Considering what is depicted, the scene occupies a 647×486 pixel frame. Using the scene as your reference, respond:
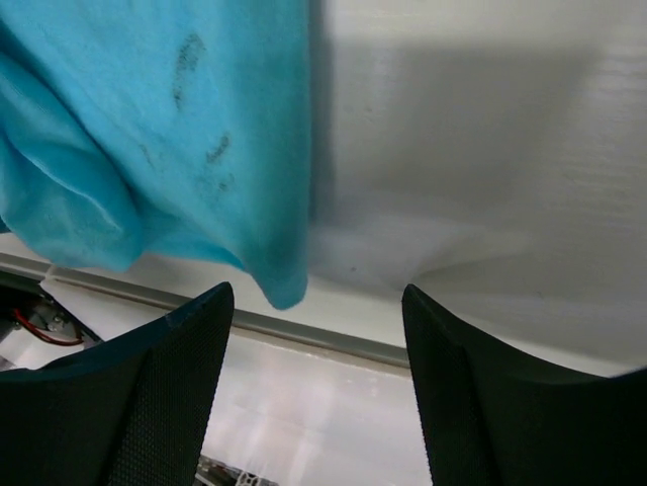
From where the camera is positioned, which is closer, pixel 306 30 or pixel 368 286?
pixel 306 30

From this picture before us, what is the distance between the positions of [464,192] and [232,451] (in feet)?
1.725

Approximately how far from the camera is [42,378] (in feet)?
0.198

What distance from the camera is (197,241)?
151 millimetres

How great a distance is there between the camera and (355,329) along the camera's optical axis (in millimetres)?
182

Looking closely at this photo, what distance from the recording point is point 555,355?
0.147 metres

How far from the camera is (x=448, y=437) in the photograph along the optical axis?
8.9 cm

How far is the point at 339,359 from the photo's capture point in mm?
197

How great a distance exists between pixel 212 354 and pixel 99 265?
0.062 metres

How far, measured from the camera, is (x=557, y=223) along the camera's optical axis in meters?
0.105

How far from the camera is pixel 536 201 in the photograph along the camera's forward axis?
0.337 ft

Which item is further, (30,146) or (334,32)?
(30,146)

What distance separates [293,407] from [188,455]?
7.49 inches

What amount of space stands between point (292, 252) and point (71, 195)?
0.080 m

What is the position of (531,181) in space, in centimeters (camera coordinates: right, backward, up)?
(5.0, -9.9, 1.5)

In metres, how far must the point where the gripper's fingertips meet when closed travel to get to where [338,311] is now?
0.030

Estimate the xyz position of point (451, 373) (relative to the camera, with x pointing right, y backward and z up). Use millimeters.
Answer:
(26, -87, -29)

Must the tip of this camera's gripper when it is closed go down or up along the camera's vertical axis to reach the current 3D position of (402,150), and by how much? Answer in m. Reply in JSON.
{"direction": "up", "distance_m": 0.043}

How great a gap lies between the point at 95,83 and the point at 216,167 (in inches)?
1.71

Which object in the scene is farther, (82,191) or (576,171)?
(82,191)

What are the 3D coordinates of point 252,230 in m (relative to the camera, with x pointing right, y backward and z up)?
(-0.026, -0.129, 0.003)

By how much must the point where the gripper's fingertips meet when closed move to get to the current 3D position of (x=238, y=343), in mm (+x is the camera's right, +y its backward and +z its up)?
(-48, -75, -39)

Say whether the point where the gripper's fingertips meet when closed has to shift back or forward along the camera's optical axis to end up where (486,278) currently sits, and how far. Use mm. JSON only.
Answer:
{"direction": "back", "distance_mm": 19}

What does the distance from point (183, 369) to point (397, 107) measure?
8.4cm

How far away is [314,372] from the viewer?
8.56 inches

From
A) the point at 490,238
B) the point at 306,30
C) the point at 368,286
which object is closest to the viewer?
the point at 306,30

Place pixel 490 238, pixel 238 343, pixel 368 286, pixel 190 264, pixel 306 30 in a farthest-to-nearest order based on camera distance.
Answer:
pixel 238 343 → pixel 190 264 → pixel 368 286 → pixel 490 238 → pixel 306 30
